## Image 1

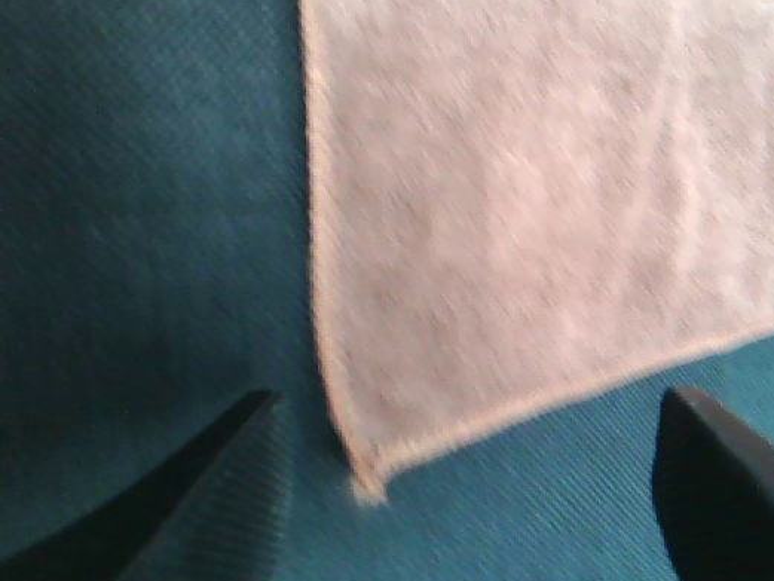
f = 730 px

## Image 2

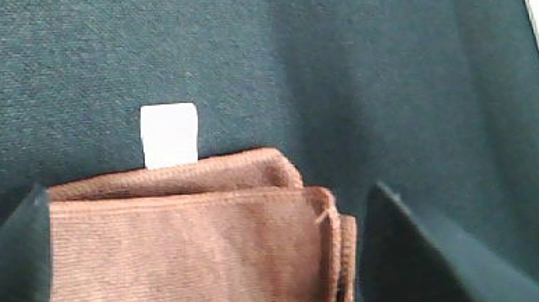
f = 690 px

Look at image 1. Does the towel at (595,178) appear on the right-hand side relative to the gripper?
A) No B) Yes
B
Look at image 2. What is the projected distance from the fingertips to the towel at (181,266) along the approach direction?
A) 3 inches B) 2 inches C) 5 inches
C
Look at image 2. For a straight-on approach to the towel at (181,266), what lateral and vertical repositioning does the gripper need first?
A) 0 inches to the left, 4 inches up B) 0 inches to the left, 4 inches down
B
